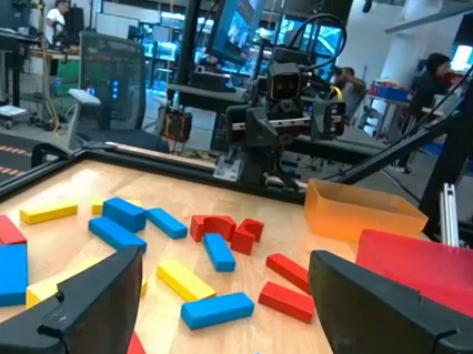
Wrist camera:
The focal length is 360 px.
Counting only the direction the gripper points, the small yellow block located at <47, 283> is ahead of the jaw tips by 18.8 centimeters.
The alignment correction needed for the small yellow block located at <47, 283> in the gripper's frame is 15.1 centimeters to the left and 12.7 centimeters down.
